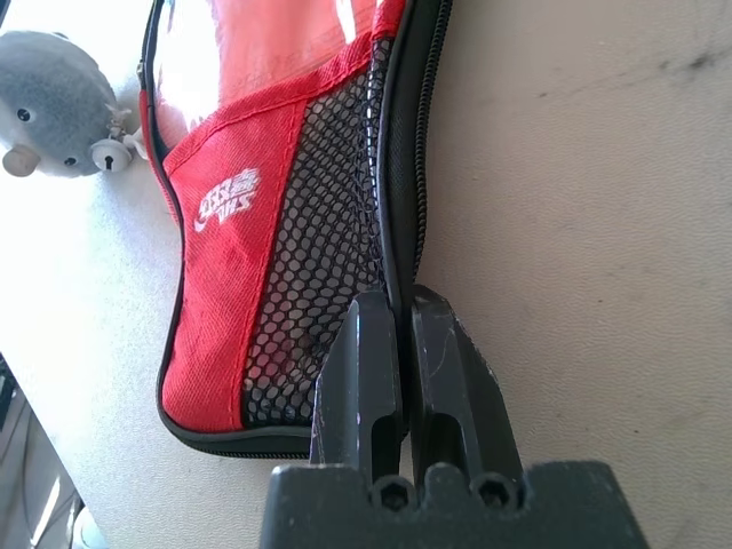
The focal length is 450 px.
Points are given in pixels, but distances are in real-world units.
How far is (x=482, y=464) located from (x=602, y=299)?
0.186ft

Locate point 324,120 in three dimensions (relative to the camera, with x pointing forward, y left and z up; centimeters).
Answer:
(14.7, 1.2, 5.0)

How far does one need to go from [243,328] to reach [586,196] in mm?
102

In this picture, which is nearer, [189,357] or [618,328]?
[618,328]

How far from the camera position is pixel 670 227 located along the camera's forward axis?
100 mm

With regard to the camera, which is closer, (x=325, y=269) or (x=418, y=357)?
(x=418, y=357)

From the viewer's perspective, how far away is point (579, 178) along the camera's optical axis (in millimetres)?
115

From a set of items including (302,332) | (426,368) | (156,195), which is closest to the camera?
(426,368)

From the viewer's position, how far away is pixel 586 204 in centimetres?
11.2

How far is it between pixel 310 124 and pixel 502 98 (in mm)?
61

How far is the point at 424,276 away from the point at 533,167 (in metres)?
0.042

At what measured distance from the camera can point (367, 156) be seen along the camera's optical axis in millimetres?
133

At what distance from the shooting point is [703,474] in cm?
8.6

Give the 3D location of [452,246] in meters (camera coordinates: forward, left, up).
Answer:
(0.130, -0.027, 0.008)

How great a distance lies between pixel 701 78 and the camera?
10.4 cm

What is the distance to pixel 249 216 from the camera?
0.484 ft

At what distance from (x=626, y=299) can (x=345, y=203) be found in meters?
0.077

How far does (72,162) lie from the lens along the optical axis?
254mm

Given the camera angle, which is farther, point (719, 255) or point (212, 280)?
point (212, 280)

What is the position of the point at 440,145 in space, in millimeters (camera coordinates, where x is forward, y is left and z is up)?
(141, -25, 40)

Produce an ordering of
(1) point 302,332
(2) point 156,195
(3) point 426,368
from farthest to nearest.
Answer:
(2) point 156,195 > (1) point 302,332 > (3) point 426,368

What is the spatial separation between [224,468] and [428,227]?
0.375ft

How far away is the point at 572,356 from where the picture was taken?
0.106 m
